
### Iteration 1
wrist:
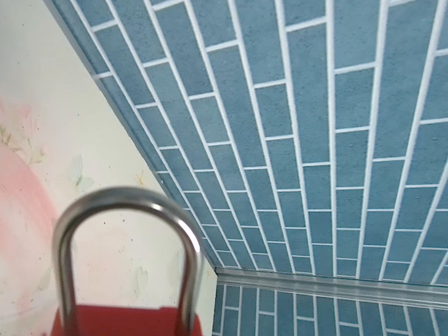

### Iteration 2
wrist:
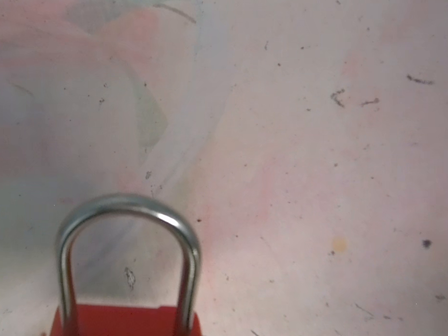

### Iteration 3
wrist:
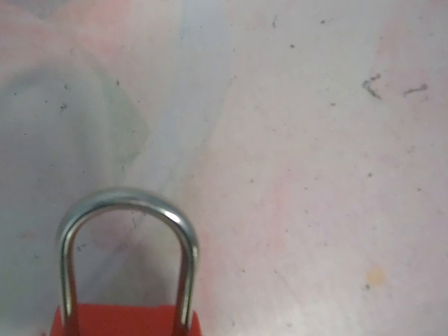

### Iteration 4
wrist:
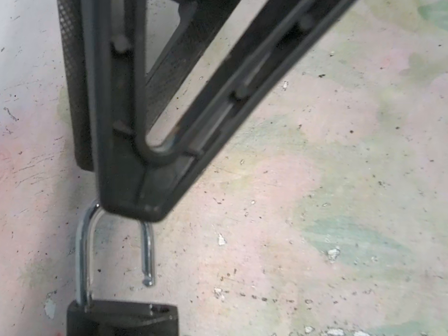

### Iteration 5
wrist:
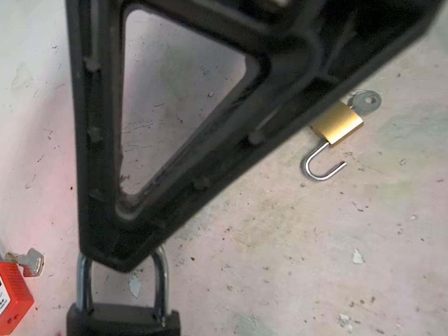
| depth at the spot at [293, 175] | 22.4 centimeters |
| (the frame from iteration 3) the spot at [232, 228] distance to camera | 11.1 centimeters |
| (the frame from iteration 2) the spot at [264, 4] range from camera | 14.4 centimeters |
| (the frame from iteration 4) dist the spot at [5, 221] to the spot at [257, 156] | 21.9 centimeters |
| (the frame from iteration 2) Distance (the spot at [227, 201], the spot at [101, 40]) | 8.3 centimeters |
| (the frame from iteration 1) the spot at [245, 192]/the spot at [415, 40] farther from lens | The spot at [245, 192] |
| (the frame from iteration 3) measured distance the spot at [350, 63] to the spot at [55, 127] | 9.4 centimeters |
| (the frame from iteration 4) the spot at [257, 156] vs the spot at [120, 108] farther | The spot at [257, 156] |
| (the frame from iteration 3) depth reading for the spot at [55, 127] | 9.6 centimeters |
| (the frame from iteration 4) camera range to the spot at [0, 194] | 25.8 centimeters |
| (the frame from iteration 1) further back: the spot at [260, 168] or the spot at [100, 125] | The spot at [260, 168] |
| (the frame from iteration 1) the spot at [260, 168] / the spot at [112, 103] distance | 25.1 centimeters |
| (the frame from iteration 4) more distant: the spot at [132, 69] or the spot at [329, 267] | The spot at [329, 267] |
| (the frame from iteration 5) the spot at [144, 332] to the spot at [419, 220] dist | 16.4 centimeters |
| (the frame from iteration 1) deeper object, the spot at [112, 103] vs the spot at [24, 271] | The spot at [112, 103] |
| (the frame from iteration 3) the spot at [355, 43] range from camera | 11.5 centimeters |
